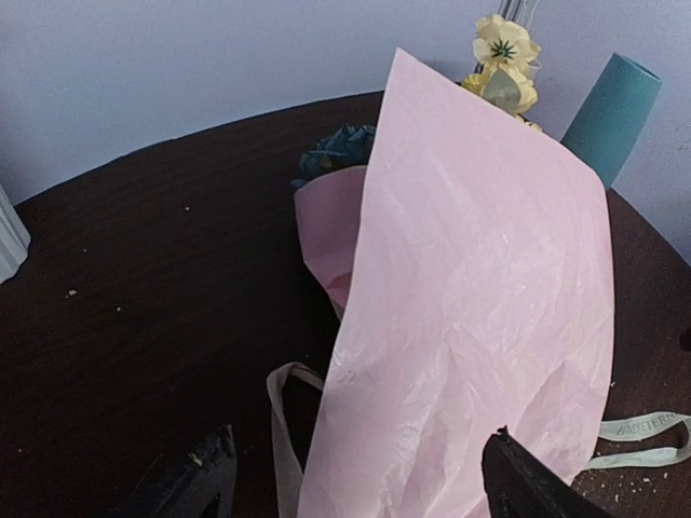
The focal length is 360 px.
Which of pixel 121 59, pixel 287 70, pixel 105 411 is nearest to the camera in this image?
pixel 105 411

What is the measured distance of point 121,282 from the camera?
0.869 ft

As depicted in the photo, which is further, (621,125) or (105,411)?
(621,125)

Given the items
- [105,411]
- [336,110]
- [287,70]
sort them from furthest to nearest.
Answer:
[336,110] → [287,70] → [105,411]

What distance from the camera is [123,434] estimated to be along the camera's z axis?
19.5 cm

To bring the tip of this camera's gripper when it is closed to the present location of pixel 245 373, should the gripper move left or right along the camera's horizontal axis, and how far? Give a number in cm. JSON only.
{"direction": "left", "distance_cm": 7.9}

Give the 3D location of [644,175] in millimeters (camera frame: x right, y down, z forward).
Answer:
(509, -167, 487)

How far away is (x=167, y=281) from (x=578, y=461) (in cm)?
32.3

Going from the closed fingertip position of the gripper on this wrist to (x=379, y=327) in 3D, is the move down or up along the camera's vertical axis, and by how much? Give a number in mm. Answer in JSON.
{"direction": "up", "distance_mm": 28}

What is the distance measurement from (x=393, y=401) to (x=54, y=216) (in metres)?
0.384

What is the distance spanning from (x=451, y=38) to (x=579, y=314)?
572 millimetres

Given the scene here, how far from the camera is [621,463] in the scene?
230mm

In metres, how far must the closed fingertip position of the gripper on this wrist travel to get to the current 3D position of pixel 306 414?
0.150

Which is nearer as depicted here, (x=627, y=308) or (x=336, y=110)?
(x=627, y=308)

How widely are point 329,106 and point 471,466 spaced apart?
47.8cm

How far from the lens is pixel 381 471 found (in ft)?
0.472

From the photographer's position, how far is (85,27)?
0.237 meters

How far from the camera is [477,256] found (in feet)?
0.571

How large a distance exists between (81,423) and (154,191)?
0.239 metres

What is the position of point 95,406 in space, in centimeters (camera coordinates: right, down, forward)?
(-18.5, 9.7, 20.0)

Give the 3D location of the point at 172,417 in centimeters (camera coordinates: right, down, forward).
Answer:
(-12.5, 10.0, 21.1)

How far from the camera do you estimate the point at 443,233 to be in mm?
167

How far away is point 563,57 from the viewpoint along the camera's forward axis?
53.1cm

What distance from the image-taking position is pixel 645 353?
307 mm

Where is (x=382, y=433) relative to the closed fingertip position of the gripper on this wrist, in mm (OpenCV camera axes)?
(11, 19, 53)

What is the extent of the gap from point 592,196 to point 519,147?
0.250ft
